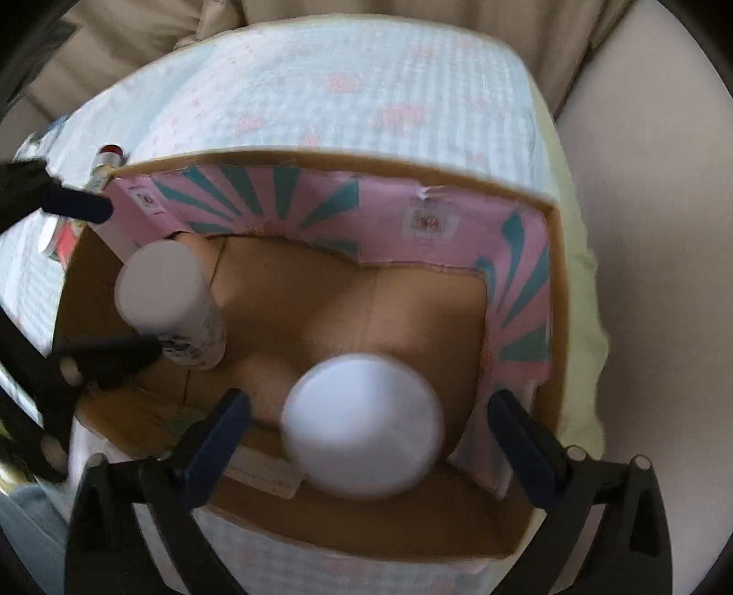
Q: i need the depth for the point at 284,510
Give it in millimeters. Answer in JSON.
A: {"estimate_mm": 99}
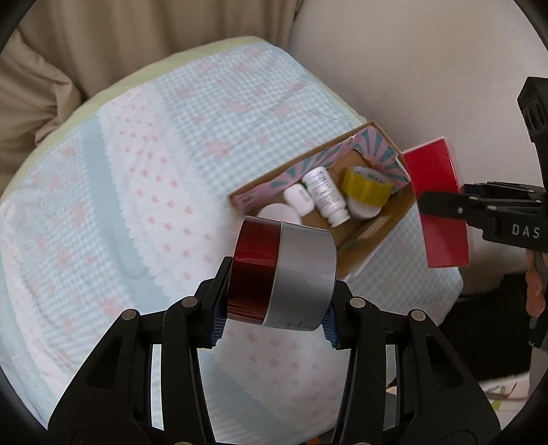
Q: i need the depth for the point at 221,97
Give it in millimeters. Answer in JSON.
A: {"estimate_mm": 449}
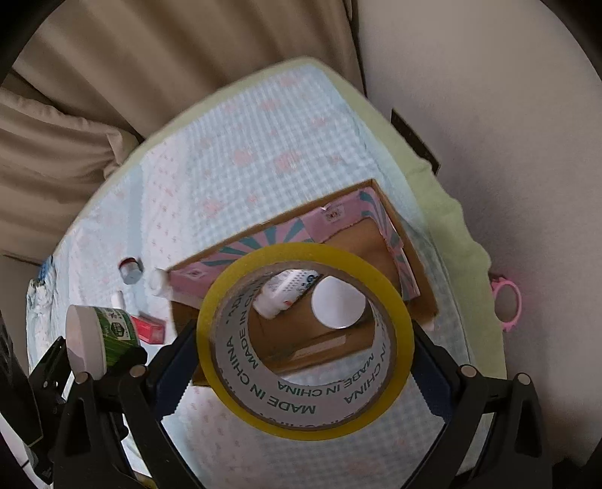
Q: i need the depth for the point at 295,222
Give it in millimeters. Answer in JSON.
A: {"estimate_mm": 280}
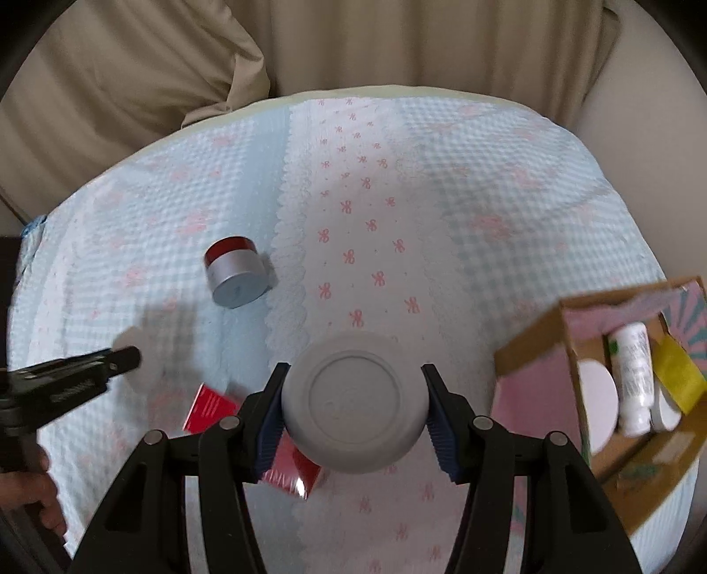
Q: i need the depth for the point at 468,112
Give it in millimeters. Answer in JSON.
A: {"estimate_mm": 369}
